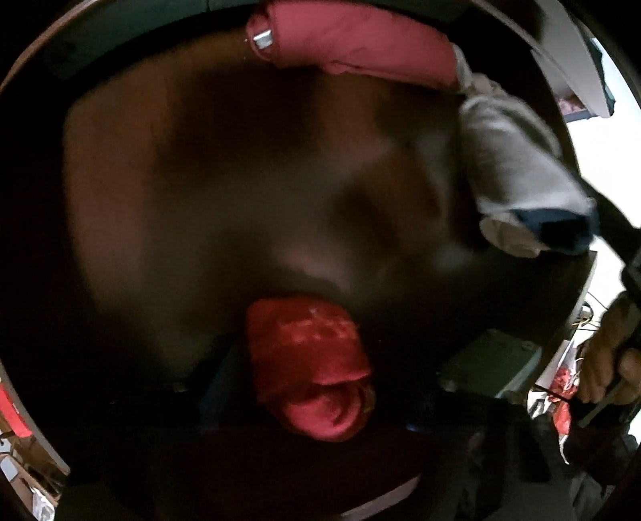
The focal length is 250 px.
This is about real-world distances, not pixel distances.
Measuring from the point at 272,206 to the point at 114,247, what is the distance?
3.25 inches

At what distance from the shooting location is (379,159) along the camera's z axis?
0.111 m

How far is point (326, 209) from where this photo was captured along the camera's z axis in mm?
109

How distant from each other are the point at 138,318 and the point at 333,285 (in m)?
0.098

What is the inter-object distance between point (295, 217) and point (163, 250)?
0.063 metres

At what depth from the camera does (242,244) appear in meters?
0.103

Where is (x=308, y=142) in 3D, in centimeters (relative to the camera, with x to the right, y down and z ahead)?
(-0.2, -6.2, 10.4)

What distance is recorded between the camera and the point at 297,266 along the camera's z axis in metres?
0.109

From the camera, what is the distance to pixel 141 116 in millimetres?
86

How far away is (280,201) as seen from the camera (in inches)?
4.13

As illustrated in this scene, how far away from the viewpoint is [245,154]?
99 millimetres

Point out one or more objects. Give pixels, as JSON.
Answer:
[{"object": "white garment", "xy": [517, 168]}, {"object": "pink roll", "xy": [353, 44]}, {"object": "red garment", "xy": [313, 369]}]

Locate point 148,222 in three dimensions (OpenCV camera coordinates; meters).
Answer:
(-0.077, -0.024, 0.094)

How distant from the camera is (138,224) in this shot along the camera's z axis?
0.305ft

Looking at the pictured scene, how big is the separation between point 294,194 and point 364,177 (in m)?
0.035
